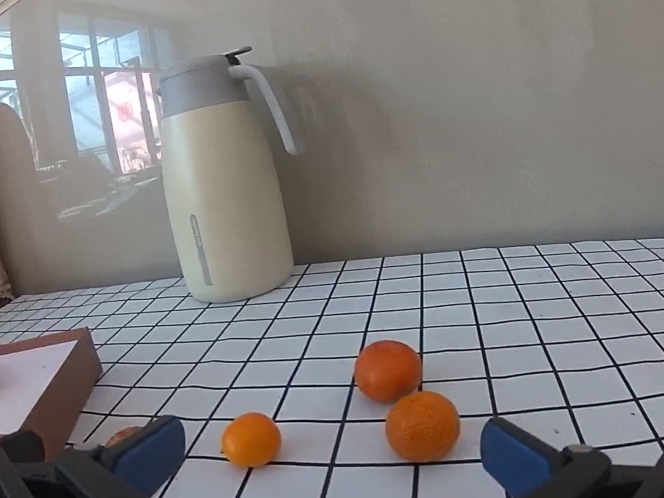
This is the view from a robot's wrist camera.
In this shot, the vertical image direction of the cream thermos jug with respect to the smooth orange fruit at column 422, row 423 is up.
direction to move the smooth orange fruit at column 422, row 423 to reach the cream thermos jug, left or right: left
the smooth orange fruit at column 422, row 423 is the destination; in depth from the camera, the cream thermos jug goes closer
